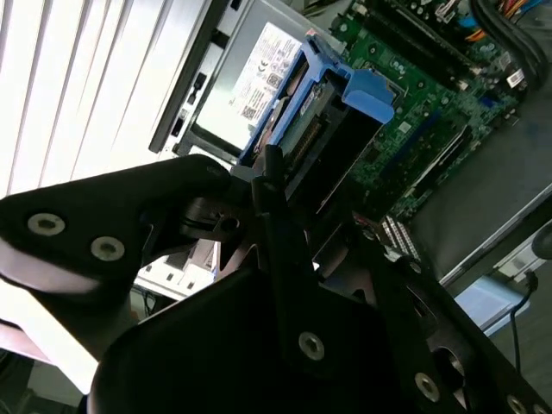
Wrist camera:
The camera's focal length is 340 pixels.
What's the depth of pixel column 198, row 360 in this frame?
That's 6cm.
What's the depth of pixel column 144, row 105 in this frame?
That's 45cm.
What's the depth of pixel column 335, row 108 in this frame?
That's 13cm.
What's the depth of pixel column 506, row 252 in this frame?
That's 35cm.
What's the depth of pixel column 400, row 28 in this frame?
That's 37cm.
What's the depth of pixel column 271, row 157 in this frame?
That's 14cm.
